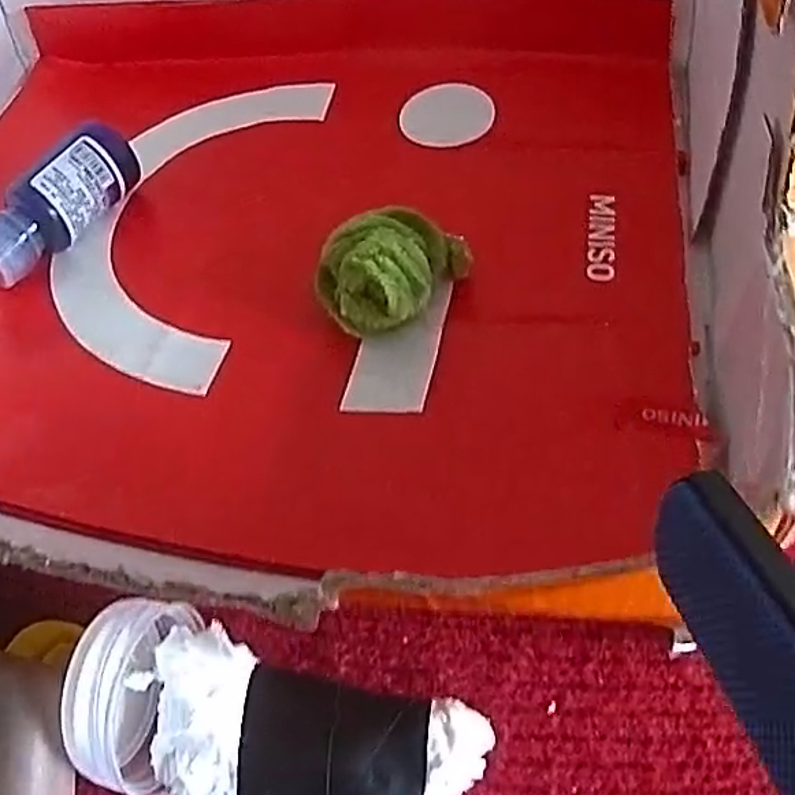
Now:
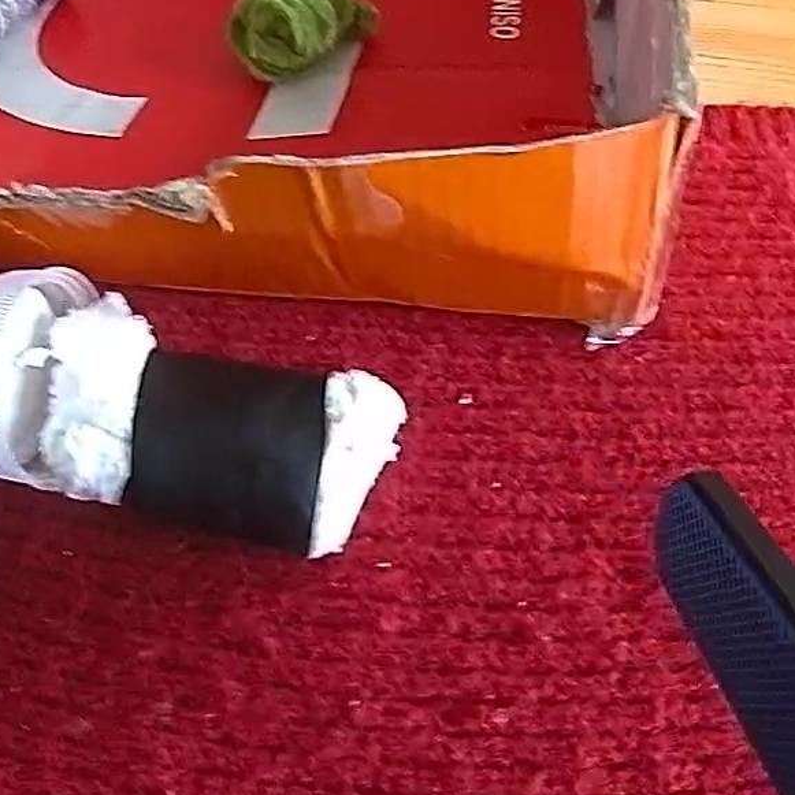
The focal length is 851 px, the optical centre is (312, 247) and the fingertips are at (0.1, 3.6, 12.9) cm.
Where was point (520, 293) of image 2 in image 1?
[608, 612]
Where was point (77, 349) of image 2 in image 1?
[182, 682]
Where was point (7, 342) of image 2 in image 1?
[113, 673]
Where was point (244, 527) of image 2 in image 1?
out of view
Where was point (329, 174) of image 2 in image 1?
[440, 593]
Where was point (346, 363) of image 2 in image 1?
[441, 675]
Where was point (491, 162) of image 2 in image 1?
[603, 576]
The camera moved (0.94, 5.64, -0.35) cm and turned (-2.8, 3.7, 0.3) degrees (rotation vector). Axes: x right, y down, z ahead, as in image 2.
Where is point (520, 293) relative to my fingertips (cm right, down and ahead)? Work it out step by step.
In image 1: (608, 612)
Lens distortion: too large to triangulate
Depth by eye ≈ 15.9 cm
Right of the camera = (x − centre x) × depth / focal length = (520 − 312) × 15.9 / 851 = 3.9 cm
Down from the camera = (y − centre y) × depth / focal length = (293 − 247) × 15.9 / 851 = 0.9 cm
Offset = (right, down, depth) − fingertips = (3.9, 0.9, 15.9) − (0.1, 3.6, 12.9) = (3.8, -2.7, 3.0) cm
Is that point where the fingertips would close? no
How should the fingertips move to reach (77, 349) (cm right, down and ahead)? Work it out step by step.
In image 1: (182, 682)
Lens distortion: too large to triangulate
Depth by eye ≈ 15.1 cm
Right of the camera ≈ -4.3 cm
Down from the camera ≈ 1.9 cm
Offset = (right, down, depth) − fingertips = (-4.3, 1.9, 15.1) − (0.1, 3.6, 12.9) = (-4.4, -1.7, 2.2) cm
Is that point where the fingertips would close? no
